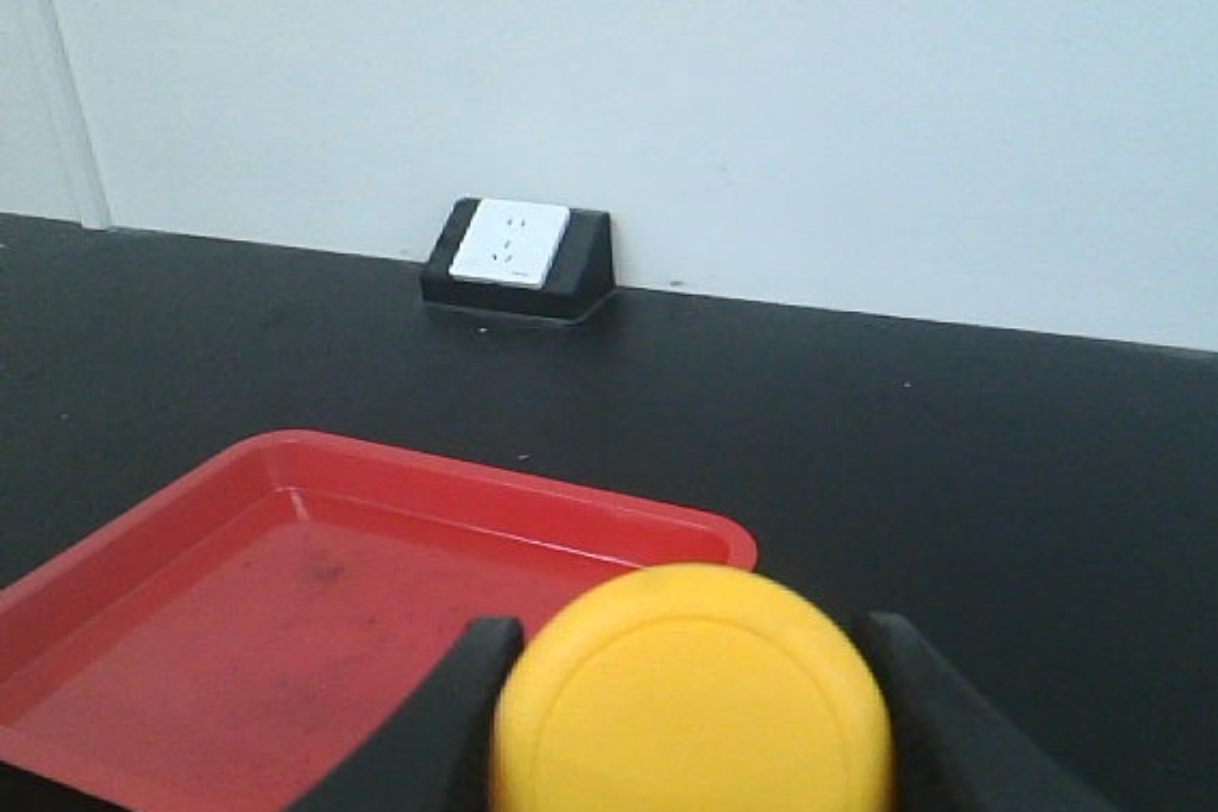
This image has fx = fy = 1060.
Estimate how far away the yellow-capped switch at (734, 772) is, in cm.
10.0
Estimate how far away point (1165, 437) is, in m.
0.708
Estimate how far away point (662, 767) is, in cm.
9.6
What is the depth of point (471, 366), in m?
0.812
